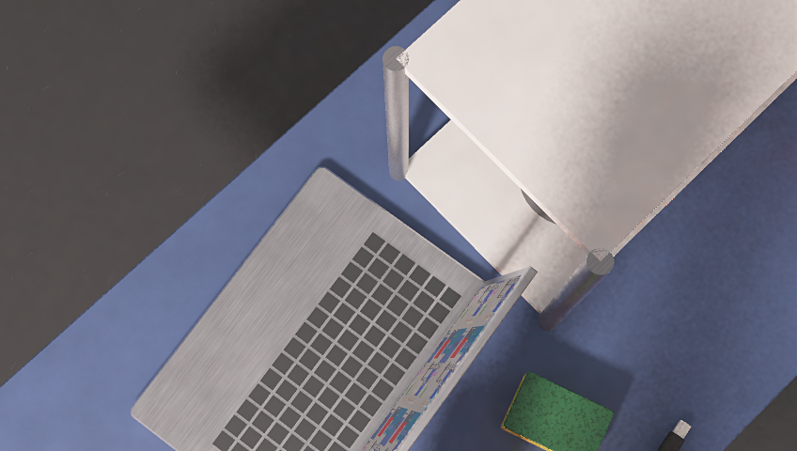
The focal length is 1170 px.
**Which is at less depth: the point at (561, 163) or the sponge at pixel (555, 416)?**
the point at (561, 163)

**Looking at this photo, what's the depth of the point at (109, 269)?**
approximately 1.837 m

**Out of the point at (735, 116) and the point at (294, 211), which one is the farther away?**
the point at (294, 211)

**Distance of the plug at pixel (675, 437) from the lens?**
approximately 1.138 m

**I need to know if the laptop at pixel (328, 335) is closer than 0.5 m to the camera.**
nope

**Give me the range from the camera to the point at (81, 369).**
approximately 1.170 m

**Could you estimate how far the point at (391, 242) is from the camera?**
approximately 1.183 m

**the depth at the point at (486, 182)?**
approximately 1.195 m

